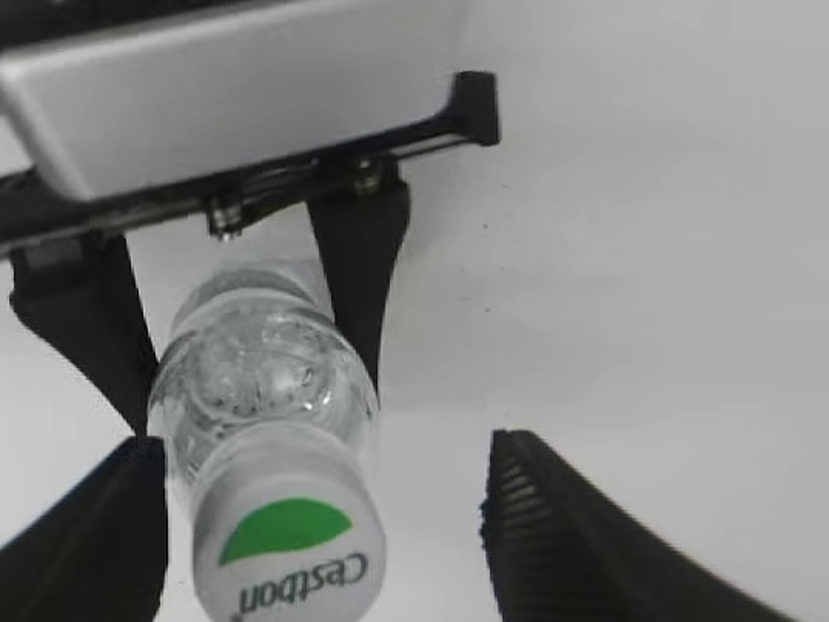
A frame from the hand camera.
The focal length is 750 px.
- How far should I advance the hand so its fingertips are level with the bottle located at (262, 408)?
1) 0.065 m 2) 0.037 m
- 2) 0.037 m
